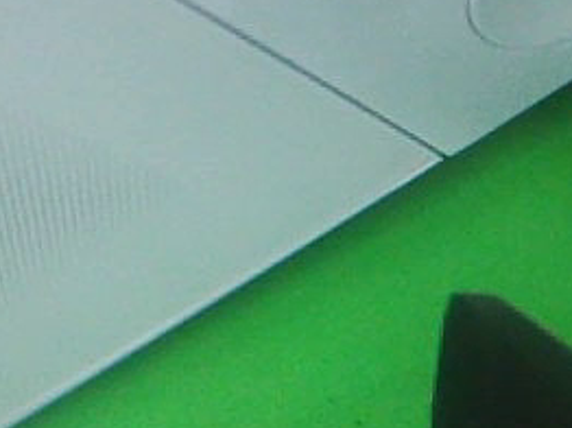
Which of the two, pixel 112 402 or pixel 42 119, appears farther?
pixel 112 402

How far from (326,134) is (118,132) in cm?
4.4

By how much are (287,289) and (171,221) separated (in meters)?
0.05

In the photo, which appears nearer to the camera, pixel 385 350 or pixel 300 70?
pixel 300 70

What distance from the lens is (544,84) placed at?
229 millimetres

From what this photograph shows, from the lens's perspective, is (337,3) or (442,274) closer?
(337,3)

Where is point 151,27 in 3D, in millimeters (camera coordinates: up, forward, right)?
(34, 195, -24)

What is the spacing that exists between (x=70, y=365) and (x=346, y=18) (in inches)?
5.35

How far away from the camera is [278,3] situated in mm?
196

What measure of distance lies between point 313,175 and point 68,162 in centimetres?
5.4

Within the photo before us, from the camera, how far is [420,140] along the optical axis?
9.38 inches

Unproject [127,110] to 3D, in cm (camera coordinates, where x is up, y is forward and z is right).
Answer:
(2.0, 21.3, -3.1)

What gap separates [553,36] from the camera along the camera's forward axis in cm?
21.8

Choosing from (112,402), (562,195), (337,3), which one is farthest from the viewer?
(112,402)

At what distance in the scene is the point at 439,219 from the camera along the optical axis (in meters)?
0.27

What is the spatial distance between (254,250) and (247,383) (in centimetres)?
4.2

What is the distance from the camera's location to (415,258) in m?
0.27

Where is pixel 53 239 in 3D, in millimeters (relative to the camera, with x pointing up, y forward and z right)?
(-6, 243, -52)

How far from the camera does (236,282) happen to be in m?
0.27

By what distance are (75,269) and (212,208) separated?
37 millimetres

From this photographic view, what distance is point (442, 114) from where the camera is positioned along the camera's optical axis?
0.23 meters

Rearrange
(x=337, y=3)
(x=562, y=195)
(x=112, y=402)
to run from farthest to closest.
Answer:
(x=112, y=402) > (x=562, y=195) > (x=337, y=3)

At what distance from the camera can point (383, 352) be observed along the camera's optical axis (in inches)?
10.41
